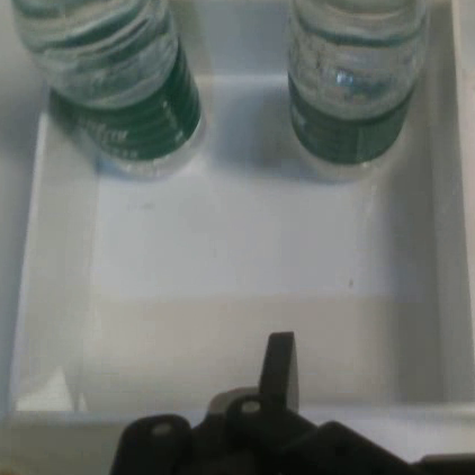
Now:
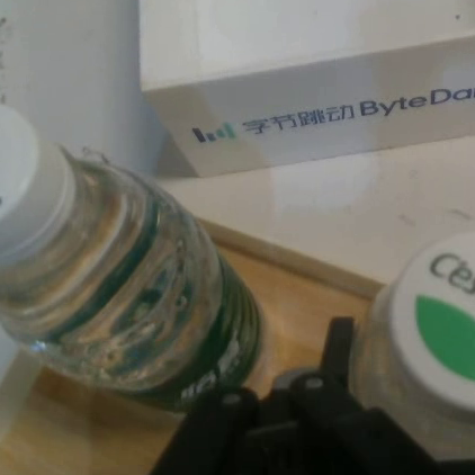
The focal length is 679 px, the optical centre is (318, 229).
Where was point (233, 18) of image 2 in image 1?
[131, 241]
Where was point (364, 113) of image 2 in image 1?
hidden
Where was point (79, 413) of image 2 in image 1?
out of view
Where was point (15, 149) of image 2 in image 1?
out of view
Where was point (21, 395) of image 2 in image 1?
out of view
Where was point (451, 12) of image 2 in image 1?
[345, 275]
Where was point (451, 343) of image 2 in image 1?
out of view
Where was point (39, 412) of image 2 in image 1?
out of view
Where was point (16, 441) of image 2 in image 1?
out of view
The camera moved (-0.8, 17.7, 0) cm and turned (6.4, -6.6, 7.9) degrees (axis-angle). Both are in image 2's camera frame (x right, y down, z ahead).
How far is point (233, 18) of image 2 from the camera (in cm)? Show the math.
Same point in image 1: (131, 241)
Lens distortion: small
Corrected for the turn = (131, 241) rotated by (-6.4, 6.6, -7.9) degrees = (220, 336)
Disparity in y = 336 - 18 = 318 px
Pixels from centre = 336 - 229 = 107 px
Depth = (focal length * move down - pixels from centre * move ahead) / disparity = (679 * 17.7 - 107 * 0) / 318 = (12018.3 - 0) / 318 = 12018.3 / 318 = 37.8 cm
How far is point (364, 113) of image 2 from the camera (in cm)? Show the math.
Same point in image 1: hidden, so can't triangulate
Depth ~ 31.2 cm
